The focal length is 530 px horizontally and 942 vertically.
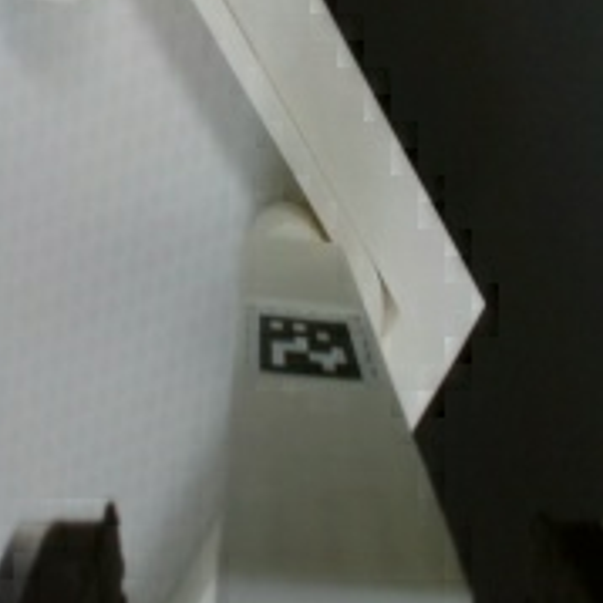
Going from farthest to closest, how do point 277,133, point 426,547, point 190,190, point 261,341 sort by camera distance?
point 190,190, point 277,133, point 261,341, point 426,547

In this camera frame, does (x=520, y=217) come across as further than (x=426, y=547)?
Yes

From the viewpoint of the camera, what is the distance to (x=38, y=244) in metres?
0.185

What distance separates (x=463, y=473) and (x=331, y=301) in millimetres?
110

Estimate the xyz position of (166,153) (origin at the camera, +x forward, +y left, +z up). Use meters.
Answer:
(0.184, 0.047, 0.029)

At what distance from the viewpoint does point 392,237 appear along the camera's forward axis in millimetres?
171

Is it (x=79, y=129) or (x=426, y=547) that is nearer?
(x=426, y=547)

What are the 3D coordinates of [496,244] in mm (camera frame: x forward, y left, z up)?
(203, -74, 12)

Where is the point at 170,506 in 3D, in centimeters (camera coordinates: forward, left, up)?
(20.5, 5.0, -4.4)

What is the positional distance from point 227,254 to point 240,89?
0.110 feet

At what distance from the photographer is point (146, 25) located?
0.177 meters

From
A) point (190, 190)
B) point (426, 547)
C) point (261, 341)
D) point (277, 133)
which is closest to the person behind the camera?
point (426, 547)

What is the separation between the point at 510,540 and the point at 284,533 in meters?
0.182

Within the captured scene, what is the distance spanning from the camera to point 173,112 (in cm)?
18.2

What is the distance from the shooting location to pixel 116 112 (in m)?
0.181

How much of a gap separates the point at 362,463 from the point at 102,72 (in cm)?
13.6

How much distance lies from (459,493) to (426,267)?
0.070 meters

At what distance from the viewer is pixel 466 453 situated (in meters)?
0.215

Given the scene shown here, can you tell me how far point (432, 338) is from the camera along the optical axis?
0.585 ft

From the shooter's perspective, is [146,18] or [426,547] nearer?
[426,547]

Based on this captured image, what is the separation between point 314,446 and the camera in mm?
83

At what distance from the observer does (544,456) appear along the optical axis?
21.9 cm

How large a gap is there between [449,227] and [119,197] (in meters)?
0.120
